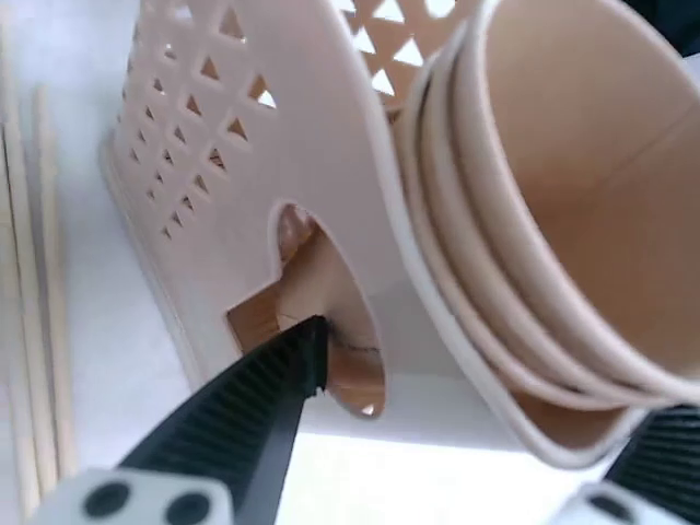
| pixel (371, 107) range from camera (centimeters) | 8.7 |
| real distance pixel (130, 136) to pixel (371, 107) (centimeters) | 12.4 |
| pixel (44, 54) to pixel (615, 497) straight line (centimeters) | 24.5 |
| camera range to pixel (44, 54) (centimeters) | 20.8 |
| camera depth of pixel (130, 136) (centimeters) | 17.9 |
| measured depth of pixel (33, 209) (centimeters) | 19.0 |
